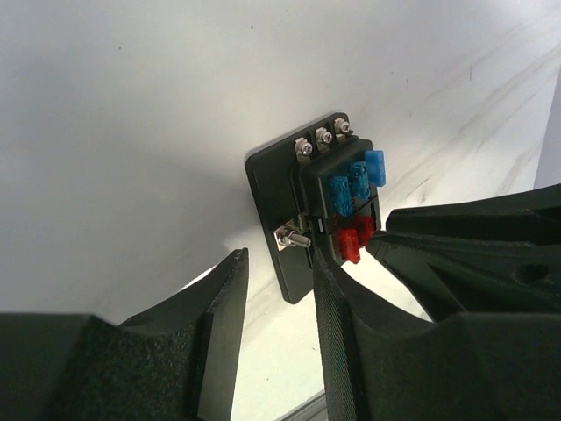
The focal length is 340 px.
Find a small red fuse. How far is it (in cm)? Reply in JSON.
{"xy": [347, 237], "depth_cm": 17.0}
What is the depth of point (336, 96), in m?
0.184
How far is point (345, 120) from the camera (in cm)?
18.5
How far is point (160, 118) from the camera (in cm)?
12.3
